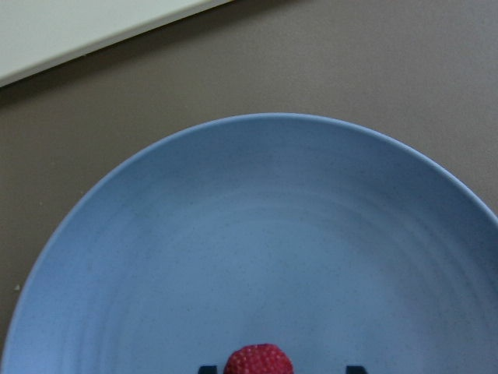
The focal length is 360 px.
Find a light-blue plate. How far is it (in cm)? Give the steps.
Location: (305, 234)
Opposite edges: (249, 115), (249, 343)
Size in the image = 343 - 115 = 228 px
True size: about 10.7 cm
Depth = focal length * true size / size in the image = 360 * 10.7 / 228 = 16.9 cm
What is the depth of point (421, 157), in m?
0.165
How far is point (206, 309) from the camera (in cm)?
17.6
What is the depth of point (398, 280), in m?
0.171
